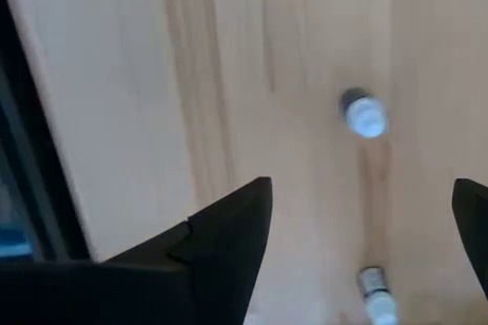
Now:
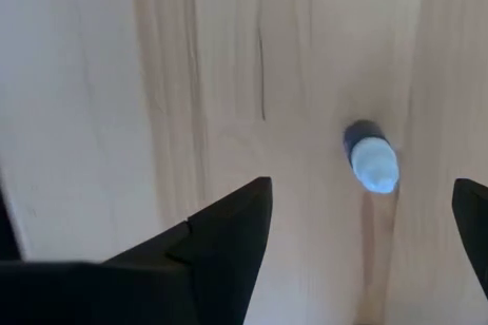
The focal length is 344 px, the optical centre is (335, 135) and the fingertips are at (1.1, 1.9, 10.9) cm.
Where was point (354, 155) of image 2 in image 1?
[349, 112]
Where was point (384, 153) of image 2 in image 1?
[374, 108]
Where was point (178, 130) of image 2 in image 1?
[205, 111]
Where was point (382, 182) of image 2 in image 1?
[372, 127]
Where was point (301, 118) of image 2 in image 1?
[304, 90]
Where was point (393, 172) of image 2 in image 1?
[382, 121]
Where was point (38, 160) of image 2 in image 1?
[93, 146]
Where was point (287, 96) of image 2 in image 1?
[291, 72]
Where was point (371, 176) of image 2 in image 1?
[363, 125]
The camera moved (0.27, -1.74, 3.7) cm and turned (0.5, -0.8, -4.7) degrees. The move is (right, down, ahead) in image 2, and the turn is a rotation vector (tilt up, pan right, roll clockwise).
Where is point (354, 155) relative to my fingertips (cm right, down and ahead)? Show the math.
Same point in image 1: (349, 112)
Lens distortion: small
With the camera's turn undone = (349, 112) rotated by (-0.5, 0.8, 4.7) degrees = (356, 116)
Shift in y = 116 - 155 = -39 px
Pixels from centre = 116 - 135 = -19 px
Depth = (focal length · move down - pixels from centre · move ahead) / shift = (344 · (-1.74) - (-19) · 3.7) / (-39) = (-598.56 - (-70.3)) / (-39) = -528.26 / (-39) = 13.5 cm
Right of the camera = (x - centre x) · depth / focal length = (354 - 335) · 13.5 / 344 = 0.7 cm
Down from the camera = (y - centre y) · depth / focal length = (155 - 135) · 13.5 / 344 = 0.8 cm
From the fingertips = (right, down, depth) - fingertips = (0.7, 0.8, 13.5) - (1.1, 1.9, 10.9) = (-0.4, -1.1, 2.6) cm
If I closed now, would that point be between the fingertips? no
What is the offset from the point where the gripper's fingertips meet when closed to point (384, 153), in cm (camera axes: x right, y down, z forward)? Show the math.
Same point in image 1: (374, 108)
Lens distortion: small
With the camera's turn undone = (374, 108) rotated by (-0.5, 0.8, 4.7) degrees = (381, 114)
Shift in y = 114 - 153 = -39 px
Pixels from centre = 114 - 135 = -21 px
Depth = (focal length · move down - pixels from centre · move ahead) / shift = (344 · (-1.74) - (-21) · 3.7) / (-39) = (-598.56 - (-77.7)) / (-39) = -520.86 / (-39) = 13.4 cm
Right of the camera = (x - centre x) · depth / focal length = (384 - 335) · 13.4 / 344 = 1.9 cm
Down from the camera = (y - centre y) · depth / focal length = (153 - 135) · 13.4 / 344 = 0.7 cm
From the fingertips = (right, down, depth) - fingertips = (1.9, 0.7, 13.4) - (1.1, 1.9, 10.9) = (0.8, -1.2, 2.5) cm
If I closed now, would that point be between the fingertips? no
